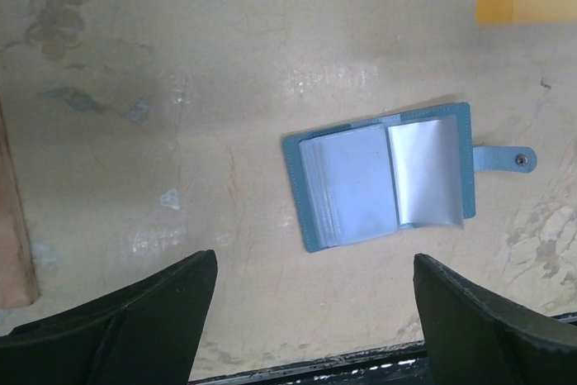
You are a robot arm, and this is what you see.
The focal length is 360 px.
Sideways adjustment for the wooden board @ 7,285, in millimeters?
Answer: left: 237 millimeters
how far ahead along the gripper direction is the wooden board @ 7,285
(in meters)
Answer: 0.049 meters
